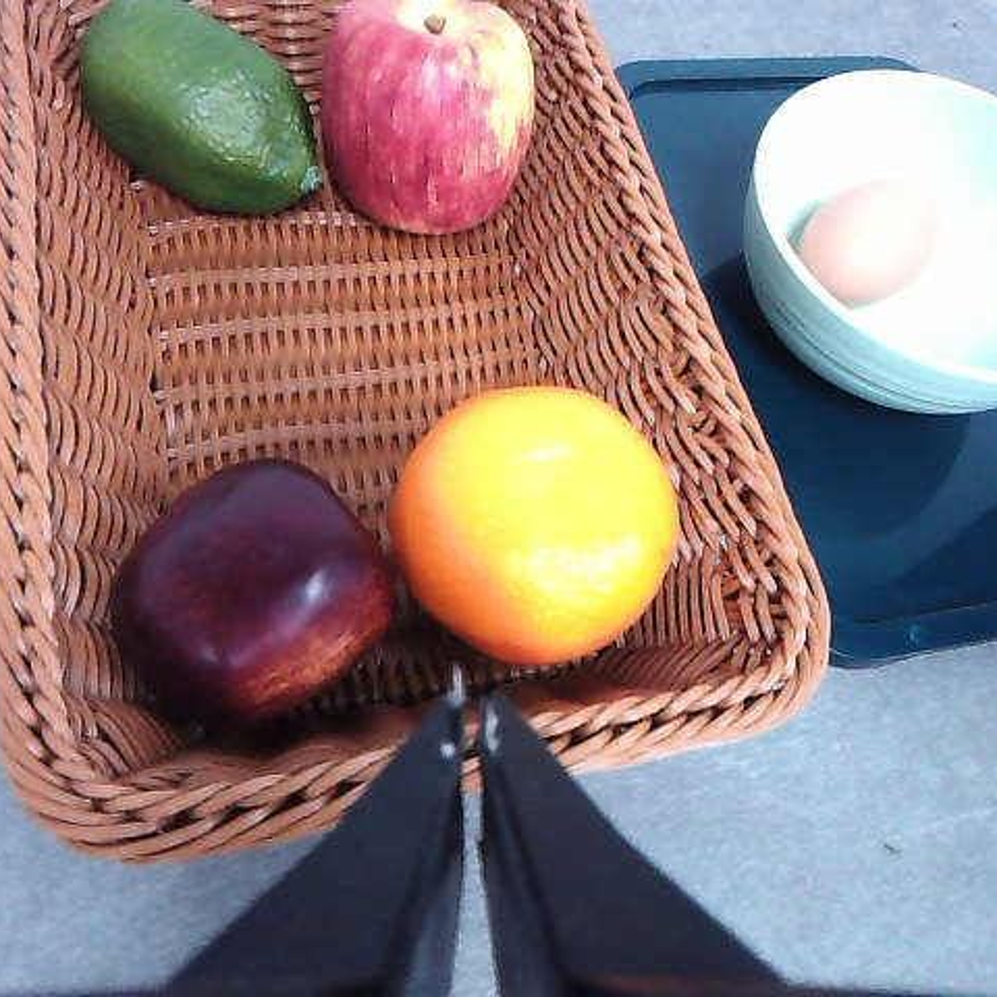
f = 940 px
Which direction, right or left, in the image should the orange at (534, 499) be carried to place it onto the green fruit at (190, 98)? Left
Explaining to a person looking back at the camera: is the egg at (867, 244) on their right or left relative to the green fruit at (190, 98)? Left
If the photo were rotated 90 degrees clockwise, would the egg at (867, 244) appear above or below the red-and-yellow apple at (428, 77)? Below
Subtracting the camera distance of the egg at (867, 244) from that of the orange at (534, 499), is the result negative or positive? Negative
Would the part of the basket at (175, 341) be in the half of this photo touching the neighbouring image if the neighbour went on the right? No
